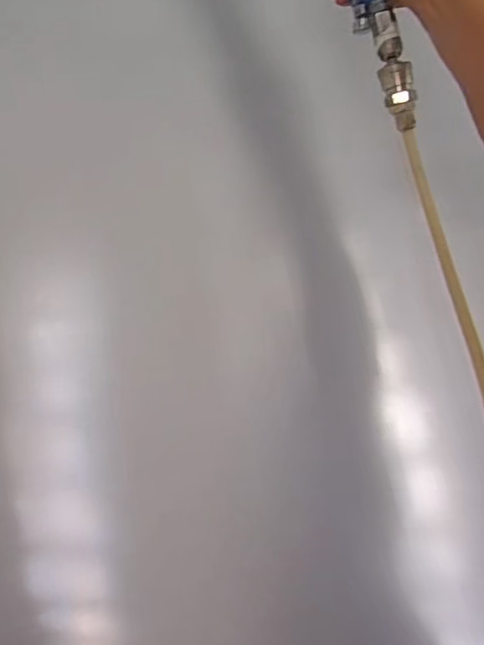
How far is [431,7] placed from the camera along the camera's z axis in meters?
0.33

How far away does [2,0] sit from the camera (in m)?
0.66

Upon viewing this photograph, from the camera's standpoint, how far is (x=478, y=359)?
14.25 inches

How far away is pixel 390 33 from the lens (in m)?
0.38

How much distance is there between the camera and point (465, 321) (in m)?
0.37

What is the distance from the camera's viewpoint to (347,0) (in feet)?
1.29
